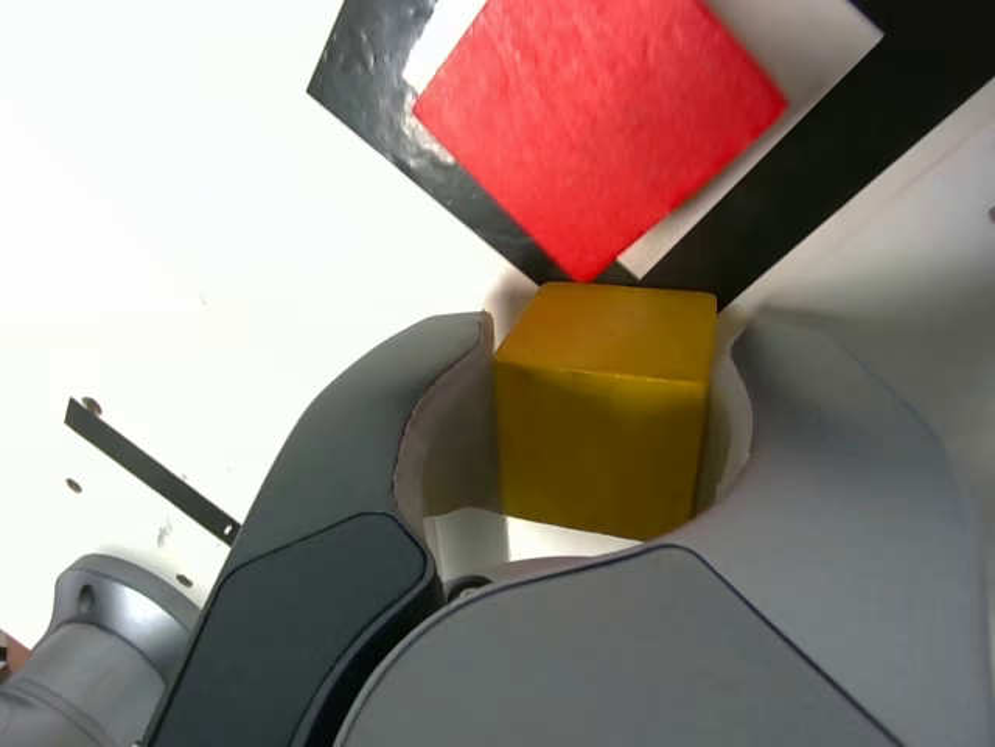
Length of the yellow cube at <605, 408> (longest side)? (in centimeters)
My estimate is 5.4 cm.

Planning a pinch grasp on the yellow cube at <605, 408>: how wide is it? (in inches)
I'd put it at 1.5 in.

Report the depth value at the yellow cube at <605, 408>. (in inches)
Around 4.2 in.

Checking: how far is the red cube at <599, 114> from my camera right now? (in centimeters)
It's 8.7 cm away.

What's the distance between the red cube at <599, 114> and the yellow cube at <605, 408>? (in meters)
0.048 m

